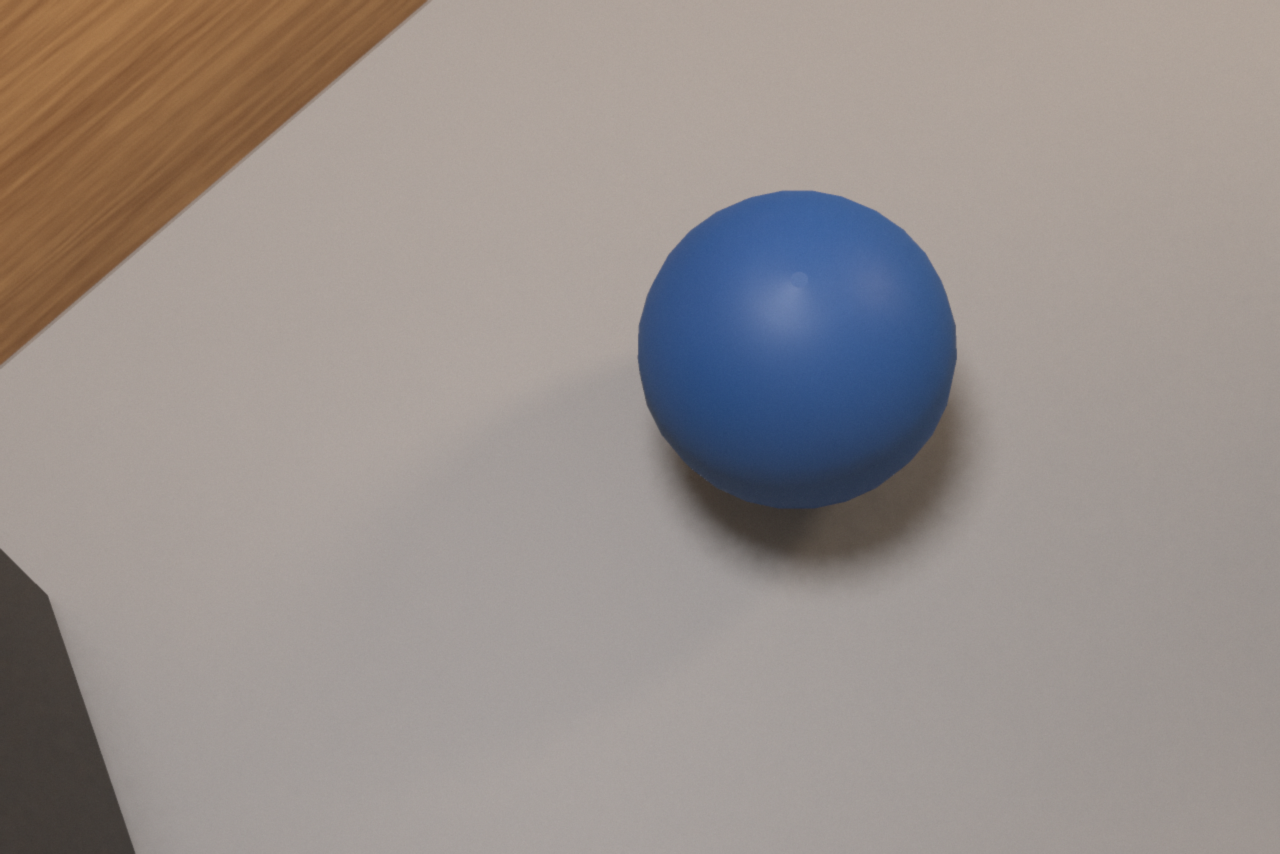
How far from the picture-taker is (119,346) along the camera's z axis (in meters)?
0.49

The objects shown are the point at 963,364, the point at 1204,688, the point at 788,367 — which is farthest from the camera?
the point at 963,364

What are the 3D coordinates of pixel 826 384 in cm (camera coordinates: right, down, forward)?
(3.6, -0.8, 41.5)

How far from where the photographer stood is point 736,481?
0.43 meters

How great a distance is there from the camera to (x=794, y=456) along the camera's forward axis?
16.63 inches

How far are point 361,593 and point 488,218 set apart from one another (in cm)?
9.5

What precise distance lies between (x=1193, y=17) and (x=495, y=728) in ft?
0.78

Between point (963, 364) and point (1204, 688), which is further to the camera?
point (963, 364)

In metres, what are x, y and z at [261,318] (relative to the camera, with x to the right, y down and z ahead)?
(-0.088, -0.025, 0.493)

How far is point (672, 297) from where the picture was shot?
42.9cm

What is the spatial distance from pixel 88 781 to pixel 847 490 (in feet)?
0.54

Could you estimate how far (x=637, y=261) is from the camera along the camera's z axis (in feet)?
1.62

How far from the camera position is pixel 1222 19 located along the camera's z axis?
0.51 meters

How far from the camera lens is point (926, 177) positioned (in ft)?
1.64

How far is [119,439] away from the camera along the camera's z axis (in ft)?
1.59

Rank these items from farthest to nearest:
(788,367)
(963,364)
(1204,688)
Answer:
1. (963,364)
2. (1204,688)
3. (788,367)

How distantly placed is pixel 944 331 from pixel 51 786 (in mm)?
194

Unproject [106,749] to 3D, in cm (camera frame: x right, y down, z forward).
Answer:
(-11.4, 6.9, 45.6)

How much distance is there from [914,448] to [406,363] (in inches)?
4.83

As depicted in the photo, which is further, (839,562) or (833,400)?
(839,562)

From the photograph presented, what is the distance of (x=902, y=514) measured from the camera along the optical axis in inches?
18.40

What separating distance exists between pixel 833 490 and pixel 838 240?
2.01 inches
